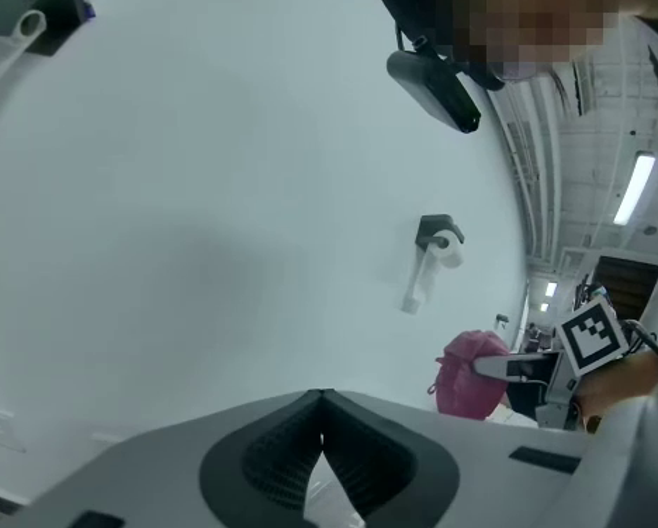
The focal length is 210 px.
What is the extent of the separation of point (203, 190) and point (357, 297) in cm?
40.1

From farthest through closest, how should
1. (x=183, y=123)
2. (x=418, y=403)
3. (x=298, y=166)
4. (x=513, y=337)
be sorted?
1. (x=513, y=337)
2. (x=418, y=403)
3. (x=298, y=166)
4. (x=183, y=123)

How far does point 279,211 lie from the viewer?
383 mm

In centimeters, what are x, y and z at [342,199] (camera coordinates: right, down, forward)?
(3.0, -14.5, 47.2)

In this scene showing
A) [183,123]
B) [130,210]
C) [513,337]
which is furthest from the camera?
[513,337]

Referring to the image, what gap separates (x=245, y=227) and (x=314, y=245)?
5.64 inches

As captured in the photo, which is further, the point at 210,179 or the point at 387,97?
the point at 387,97

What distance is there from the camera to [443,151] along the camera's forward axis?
2.538 ft

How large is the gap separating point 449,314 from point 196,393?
0.995 meters

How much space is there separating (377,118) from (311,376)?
0.688 metres

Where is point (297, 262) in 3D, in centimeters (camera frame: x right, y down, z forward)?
(-6.2, -0.3, 41.3)

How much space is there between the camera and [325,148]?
436 millimetres

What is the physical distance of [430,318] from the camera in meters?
0.781

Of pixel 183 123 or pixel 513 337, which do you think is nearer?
pixel 183 123

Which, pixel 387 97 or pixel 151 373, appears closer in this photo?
pixel 151 373

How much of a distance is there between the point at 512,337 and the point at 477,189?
10.867 ft

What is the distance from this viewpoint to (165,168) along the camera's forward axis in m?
0.262

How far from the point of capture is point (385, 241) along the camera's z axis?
22.46 inches

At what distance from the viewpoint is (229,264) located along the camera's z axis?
0.334m

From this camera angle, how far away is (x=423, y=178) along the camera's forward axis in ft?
2.223

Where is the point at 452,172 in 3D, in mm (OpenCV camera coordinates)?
(526, -399, 826)

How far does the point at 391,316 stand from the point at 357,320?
0.146 m

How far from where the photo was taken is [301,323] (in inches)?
16.73
